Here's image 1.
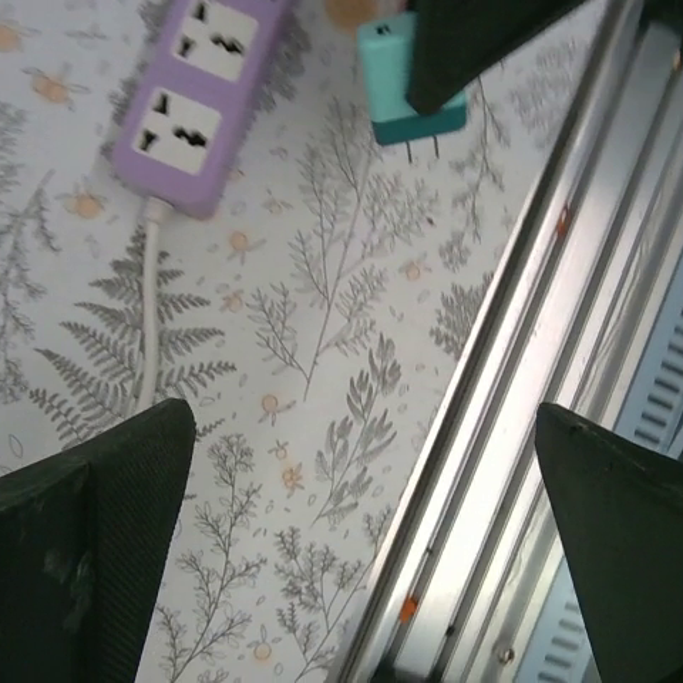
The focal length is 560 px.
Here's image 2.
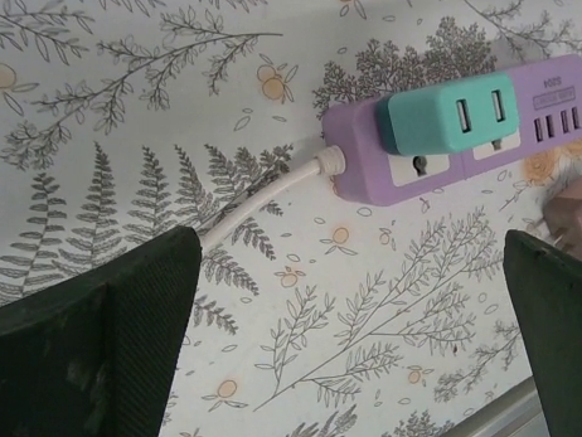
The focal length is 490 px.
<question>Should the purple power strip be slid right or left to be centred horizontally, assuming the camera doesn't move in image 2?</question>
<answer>left</answer>
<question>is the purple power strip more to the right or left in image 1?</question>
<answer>left</answer>
